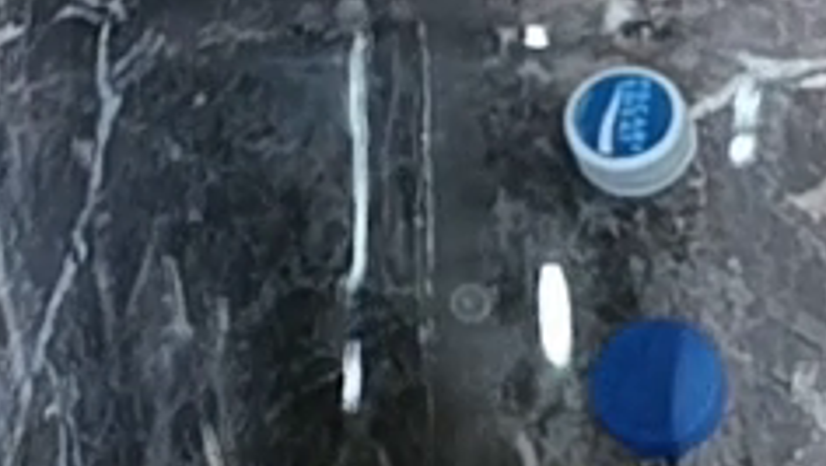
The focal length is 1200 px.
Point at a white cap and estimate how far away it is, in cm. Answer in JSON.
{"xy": [628, 120], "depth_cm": 28.8}
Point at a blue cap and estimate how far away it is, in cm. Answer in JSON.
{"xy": [659, 380], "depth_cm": 26.4}
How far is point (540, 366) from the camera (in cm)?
28.4
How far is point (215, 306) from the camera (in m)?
0.318
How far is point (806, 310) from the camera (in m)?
0.266
